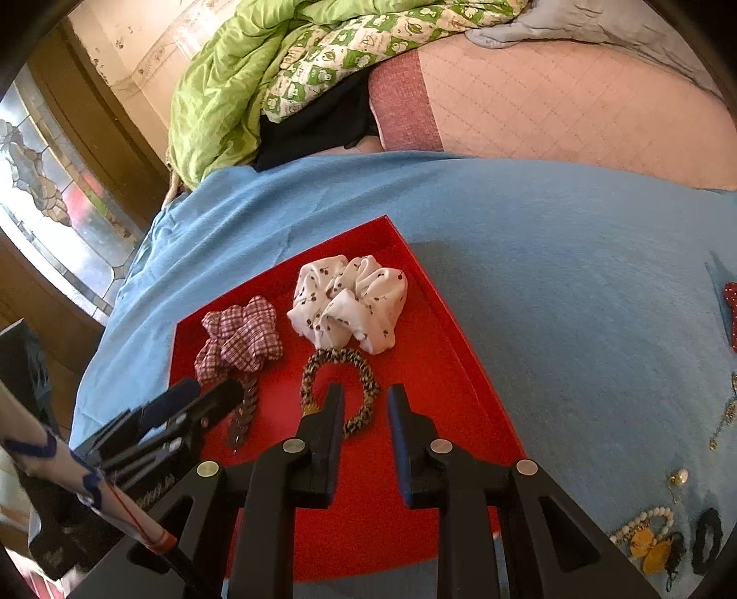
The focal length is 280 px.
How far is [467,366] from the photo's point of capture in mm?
162

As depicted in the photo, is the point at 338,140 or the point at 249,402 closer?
the point at 249,402

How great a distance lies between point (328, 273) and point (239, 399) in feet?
0.373

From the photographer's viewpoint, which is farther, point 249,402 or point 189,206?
point 189,206

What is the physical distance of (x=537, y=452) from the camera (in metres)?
0.130

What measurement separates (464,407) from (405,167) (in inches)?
12.27

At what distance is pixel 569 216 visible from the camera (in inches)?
8.30

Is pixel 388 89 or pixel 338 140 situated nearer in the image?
pixel 388 89

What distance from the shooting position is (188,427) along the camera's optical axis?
11.4cm

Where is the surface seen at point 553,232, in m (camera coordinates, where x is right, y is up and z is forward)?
(0.173, 0.077, 0.207)

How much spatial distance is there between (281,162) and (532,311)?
0.454m

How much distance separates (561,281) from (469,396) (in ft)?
0.392

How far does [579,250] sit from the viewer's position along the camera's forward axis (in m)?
0.188

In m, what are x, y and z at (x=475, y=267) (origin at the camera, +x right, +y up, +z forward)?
(0.091, 0.041, 0.216)

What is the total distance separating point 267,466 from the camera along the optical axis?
67 millimetres

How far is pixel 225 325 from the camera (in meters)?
0.222

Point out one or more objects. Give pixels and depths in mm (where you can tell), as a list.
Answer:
- red plaid scrunchie (242,339): 210 mm
- dark patterned strip (240,419): 193 mm
- leopard-print hair tie (359,369)
- red dotted bow (733,297)
- black clip (705,539)
- red tray (465,350): 153 mm

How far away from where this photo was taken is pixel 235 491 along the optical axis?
0.205 feet
